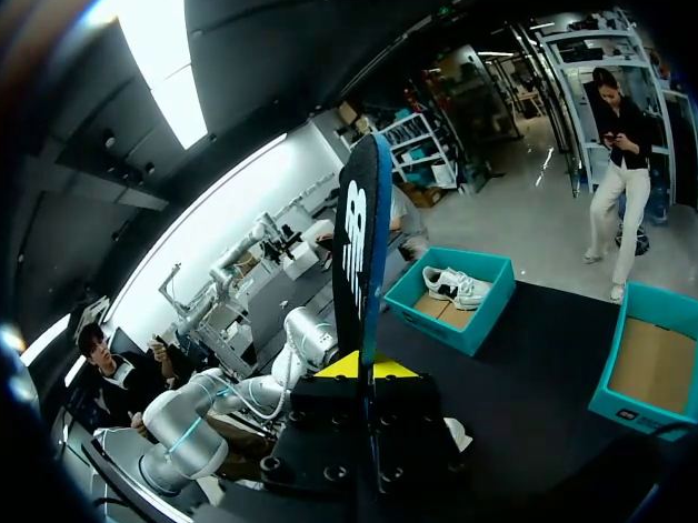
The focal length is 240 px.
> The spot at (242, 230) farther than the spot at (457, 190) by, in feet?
3.0 feet
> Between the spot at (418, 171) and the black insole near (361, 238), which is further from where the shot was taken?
the spot at (418, 171)
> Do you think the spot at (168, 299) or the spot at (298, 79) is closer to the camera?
the spot at (168, 299)
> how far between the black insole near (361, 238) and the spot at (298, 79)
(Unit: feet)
16.8 feet
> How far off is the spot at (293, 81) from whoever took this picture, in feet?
11.6 feet
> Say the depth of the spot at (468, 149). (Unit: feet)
9.4 feet
